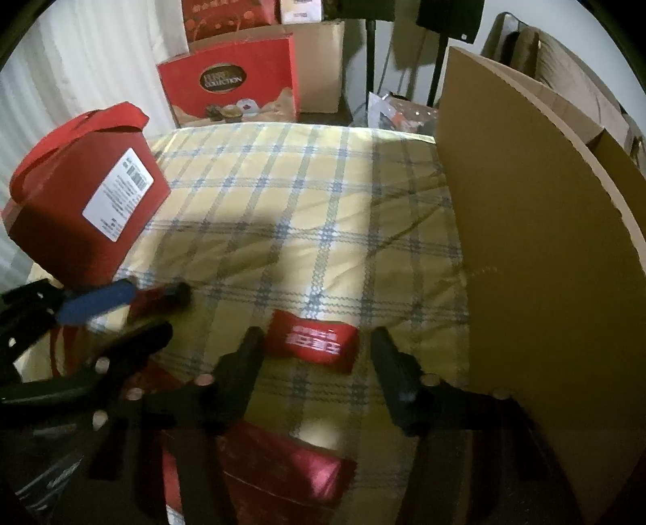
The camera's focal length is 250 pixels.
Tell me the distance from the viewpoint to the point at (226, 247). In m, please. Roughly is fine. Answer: It's roughly 0.16 m from the lens.
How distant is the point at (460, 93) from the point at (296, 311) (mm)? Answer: 203 mm
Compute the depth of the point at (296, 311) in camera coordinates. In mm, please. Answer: Maybe 133 mm.
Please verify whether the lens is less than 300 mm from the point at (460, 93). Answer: yes
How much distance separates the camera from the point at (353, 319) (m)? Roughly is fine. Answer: It's 0.13 m away.
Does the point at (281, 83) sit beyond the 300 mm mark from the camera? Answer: yes
